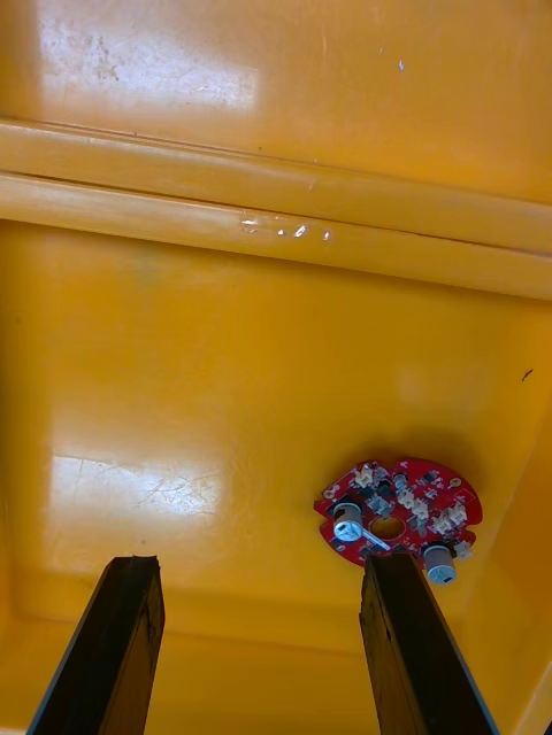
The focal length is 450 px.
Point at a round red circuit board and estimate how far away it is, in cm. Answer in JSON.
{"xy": [413, 503], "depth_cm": 24.8}
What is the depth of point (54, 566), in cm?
28.5
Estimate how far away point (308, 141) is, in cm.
20.2
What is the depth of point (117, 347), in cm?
23.5
